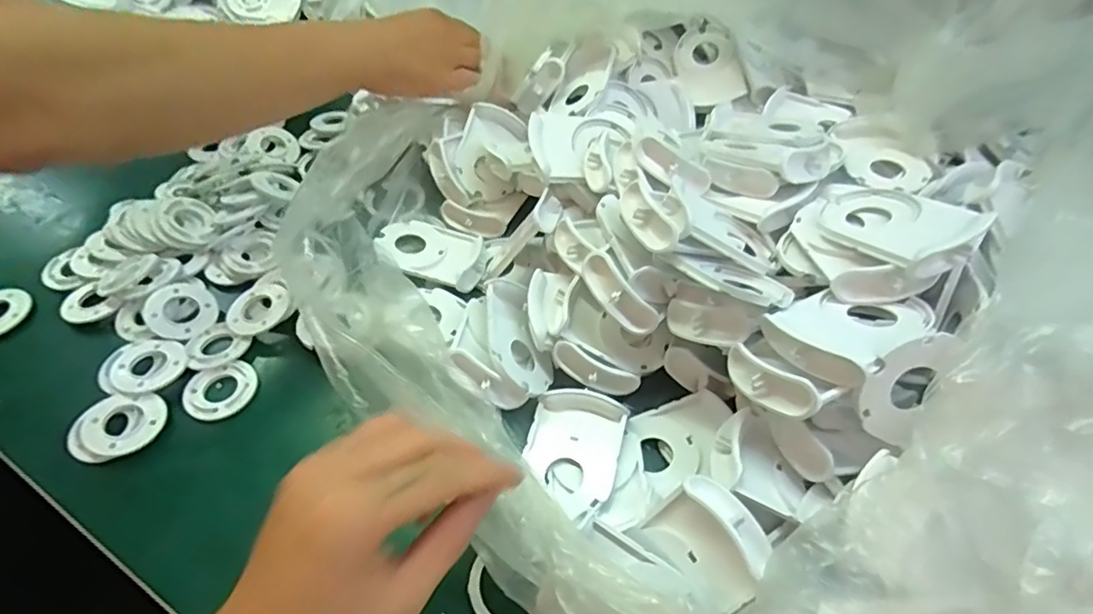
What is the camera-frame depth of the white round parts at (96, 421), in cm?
35.1
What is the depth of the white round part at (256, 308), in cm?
40.6
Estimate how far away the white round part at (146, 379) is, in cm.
37.7
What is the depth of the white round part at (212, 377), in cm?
37.2
